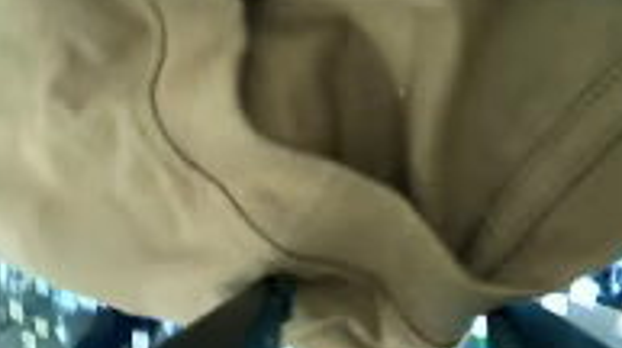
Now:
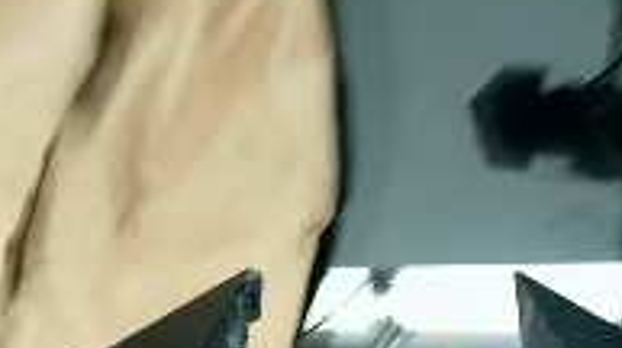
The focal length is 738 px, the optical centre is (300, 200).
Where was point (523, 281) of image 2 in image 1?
on the gripper
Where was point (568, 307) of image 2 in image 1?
on the gripper
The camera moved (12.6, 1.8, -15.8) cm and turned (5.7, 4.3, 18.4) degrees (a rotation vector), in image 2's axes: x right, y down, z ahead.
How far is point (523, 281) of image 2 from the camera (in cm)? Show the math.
In image 1: it moves with the camera, so can't triangulate
Depth: about 15.7 cm
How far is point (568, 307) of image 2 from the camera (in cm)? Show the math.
In image 1: it moves with the camera, so can't triangulate
Depth: about 14.2 cm
